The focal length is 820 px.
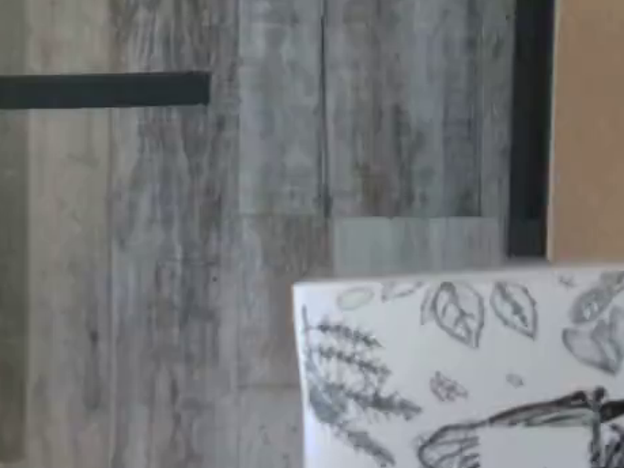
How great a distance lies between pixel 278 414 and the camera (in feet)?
1.498

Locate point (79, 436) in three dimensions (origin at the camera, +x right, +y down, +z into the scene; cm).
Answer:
(-13.0, 11.3, 45.6)

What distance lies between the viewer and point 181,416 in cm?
45.6

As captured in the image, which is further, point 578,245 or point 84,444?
point 84,444

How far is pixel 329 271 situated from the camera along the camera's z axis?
1.499 feet

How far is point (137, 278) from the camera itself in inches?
17.93

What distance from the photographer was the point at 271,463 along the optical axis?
0.457 m

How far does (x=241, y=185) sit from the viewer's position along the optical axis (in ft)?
1.492

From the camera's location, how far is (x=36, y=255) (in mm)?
455

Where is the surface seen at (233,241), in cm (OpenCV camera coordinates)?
(-4.4, 0.4, 45.5)

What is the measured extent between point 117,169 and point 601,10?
0.853ft

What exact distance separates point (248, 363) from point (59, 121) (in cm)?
17.1

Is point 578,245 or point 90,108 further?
point 90,108

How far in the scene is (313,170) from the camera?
45.6 centimetres

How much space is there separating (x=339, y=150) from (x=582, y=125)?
0.131 metres

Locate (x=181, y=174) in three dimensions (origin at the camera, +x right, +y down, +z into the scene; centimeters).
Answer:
(-7.3, -3.3, 45.5)

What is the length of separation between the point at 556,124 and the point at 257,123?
0.525 feet

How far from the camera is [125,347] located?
0.456 metres

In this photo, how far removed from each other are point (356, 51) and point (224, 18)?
75mm

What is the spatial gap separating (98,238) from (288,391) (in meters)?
0.136
